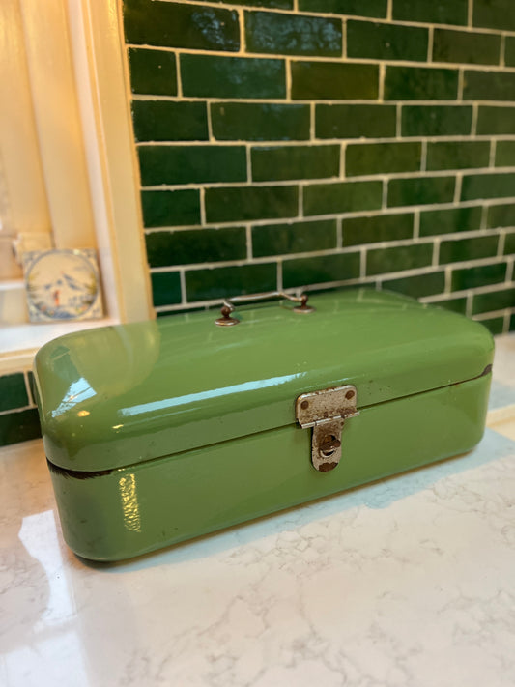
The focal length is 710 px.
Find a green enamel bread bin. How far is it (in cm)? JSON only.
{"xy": [251, 413], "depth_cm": 59.9}
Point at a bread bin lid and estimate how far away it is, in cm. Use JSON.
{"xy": [239, 374], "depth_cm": 60.6}
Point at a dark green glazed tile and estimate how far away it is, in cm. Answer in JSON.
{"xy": [191, 164], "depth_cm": 79.2}
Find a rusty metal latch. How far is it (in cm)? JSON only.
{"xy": [327, 421], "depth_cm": 63.0}
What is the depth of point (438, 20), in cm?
89.6
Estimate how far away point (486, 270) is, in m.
1.061
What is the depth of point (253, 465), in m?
0.613
